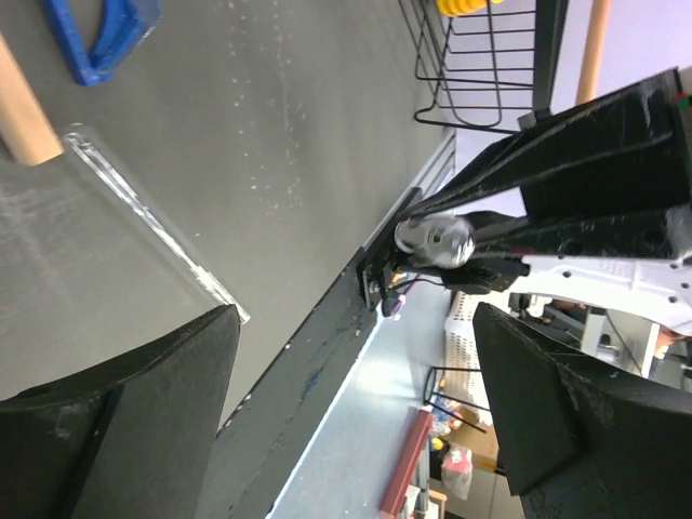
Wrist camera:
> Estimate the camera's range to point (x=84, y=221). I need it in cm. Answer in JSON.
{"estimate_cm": 17.6}
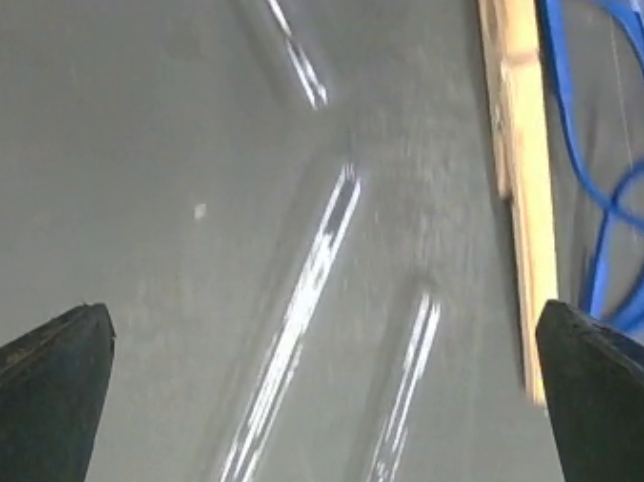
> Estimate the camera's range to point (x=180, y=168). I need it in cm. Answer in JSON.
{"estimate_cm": 24.9}
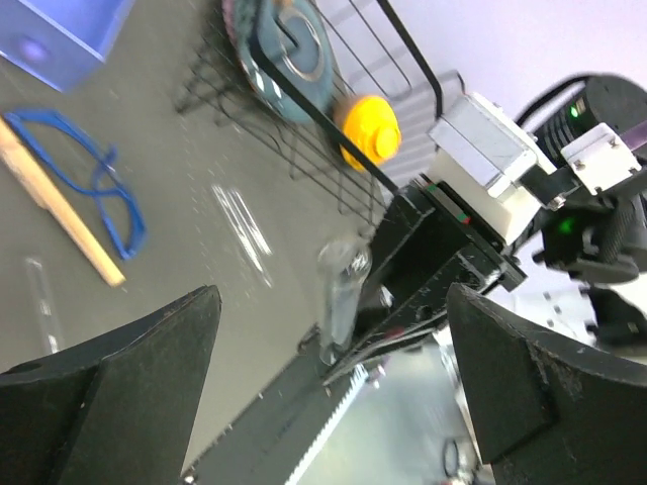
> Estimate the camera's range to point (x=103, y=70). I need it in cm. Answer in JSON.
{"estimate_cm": 39.4}
